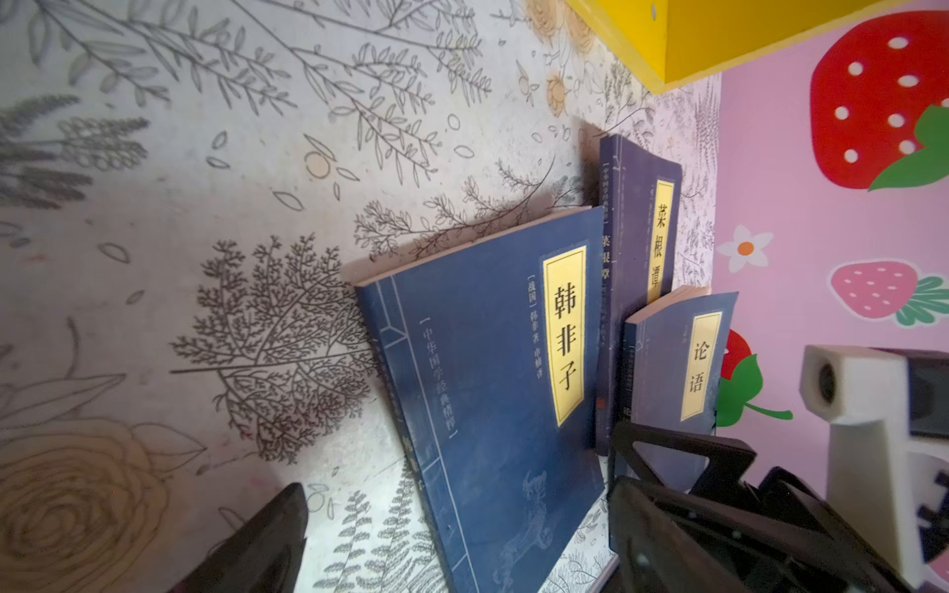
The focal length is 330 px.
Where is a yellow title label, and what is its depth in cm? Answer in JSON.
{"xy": [565, 268], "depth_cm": 17.1}
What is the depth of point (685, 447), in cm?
20.9
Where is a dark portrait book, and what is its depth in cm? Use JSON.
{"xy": [482, 319], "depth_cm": 14.0}
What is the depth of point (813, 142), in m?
0.42
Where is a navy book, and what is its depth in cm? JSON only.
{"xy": [677, 332], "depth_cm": 24.8}
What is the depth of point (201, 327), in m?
0.09
